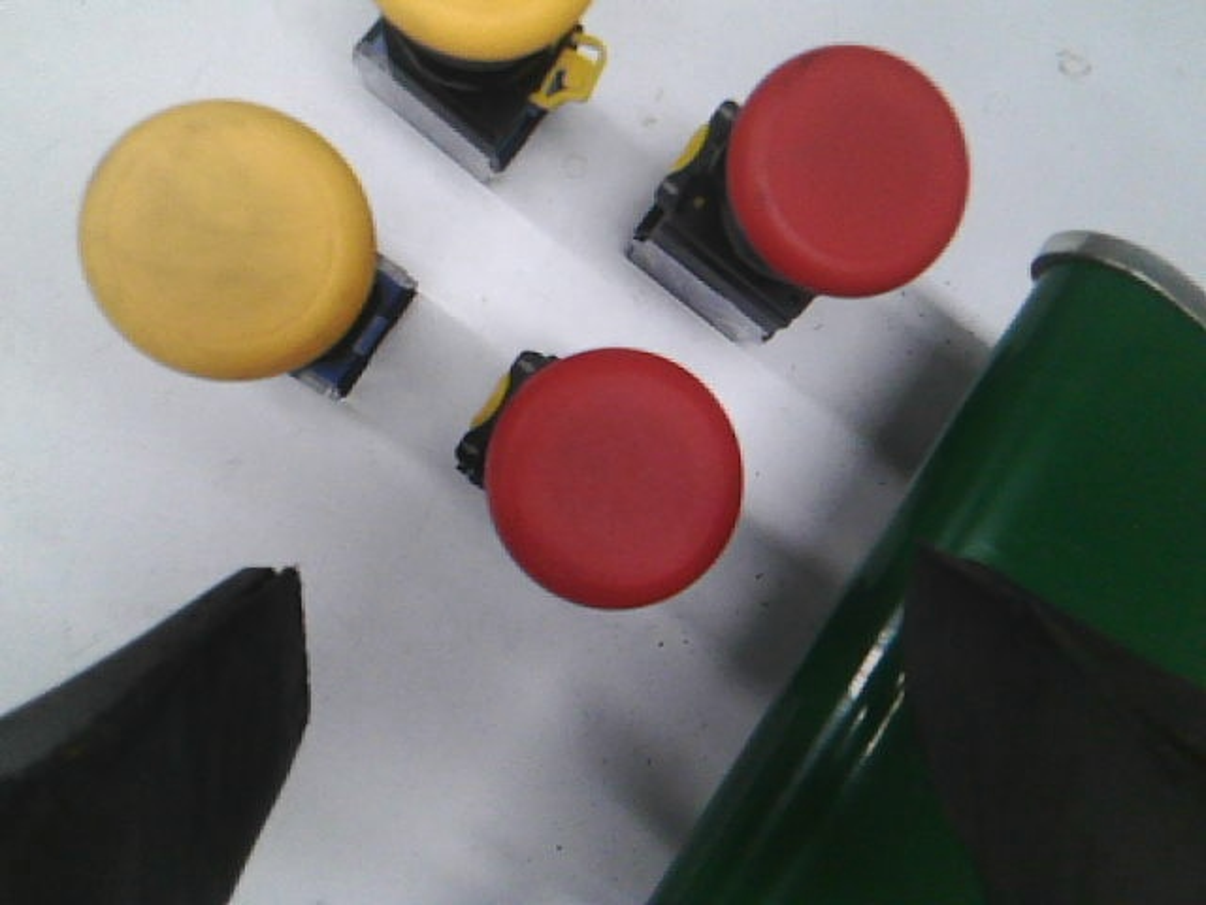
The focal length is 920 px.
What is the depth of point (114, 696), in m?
0.076
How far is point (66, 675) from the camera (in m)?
0.189
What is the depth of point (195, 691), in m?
0.084
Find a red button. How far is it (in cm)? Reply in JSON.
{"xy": [613, 460], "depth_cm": 13.2}
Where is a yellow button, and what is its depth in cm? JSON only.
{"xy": [228, 249], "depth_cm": 12.4}
